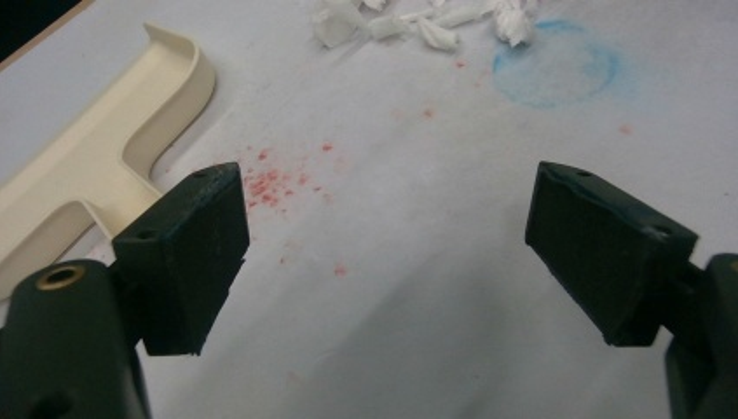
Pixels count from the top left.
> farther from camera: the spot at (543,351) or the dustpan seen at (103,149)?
dustpan seen at (103,149)
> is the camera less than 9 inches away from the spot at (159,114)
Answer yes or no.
yes
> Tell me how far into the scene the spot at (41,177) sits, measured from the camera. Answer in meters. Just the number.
0.223
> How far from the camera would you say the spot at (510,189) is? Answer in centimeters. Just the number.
13.2
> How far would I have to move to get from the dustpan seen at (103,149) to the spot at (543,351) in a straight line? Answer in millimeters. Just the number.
243
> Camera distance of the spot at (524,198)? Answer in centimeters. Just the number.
12.9
